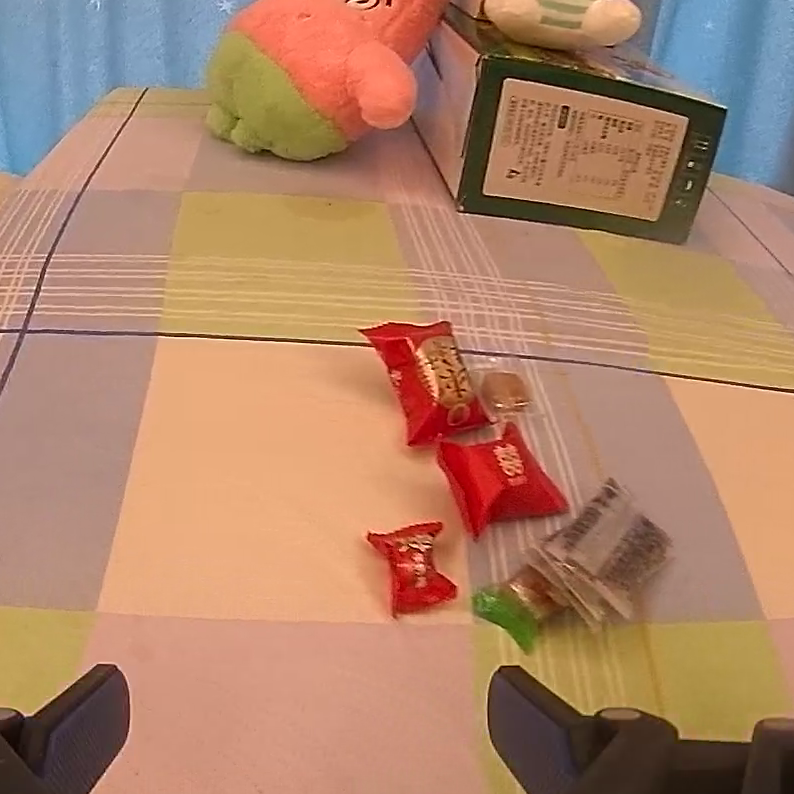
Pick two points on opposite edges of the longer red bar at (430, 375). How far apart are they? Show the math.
True span ≈ 3.6 cm
Edge pixels: (394, 390), (463, 362)
Span in pixels = sqrt((463 - 394)^2 + (390 - 362)^2) = 74 px
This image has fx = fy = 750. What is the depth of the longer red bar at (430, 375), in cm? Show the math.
Depth = focal length * true span / span in pixels = 750 * 3.6 / 74 = 36.5 cm
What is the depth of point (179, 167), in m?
0.533
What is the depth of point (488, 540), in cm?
31.6
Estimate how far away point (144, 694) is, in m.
0.256
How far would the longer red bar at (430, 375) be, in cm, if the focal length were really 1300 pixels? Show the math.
Depth = focal length * true span / span in pixels = 1300 * 3.6 / 74 = 63.2 cm
